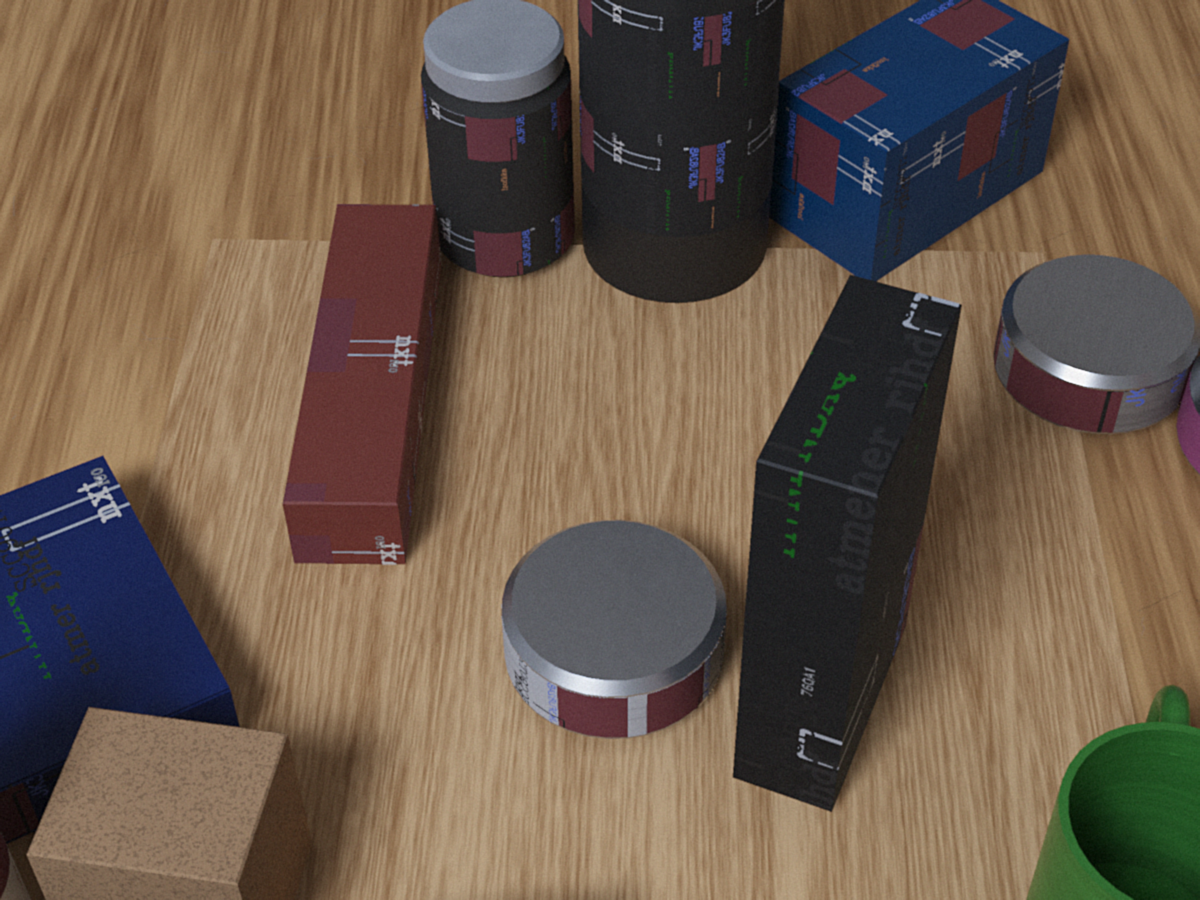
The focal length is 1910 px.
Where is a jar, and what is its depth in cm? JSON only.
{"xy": [499, 136], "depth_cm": 82.8}
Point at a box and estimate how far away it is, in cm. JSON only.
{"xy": [913, 130], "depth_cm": 84.0}
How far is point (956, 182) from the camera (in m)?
0.89
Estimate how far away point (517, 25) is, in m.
0.83
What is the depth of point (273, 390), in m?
0.84
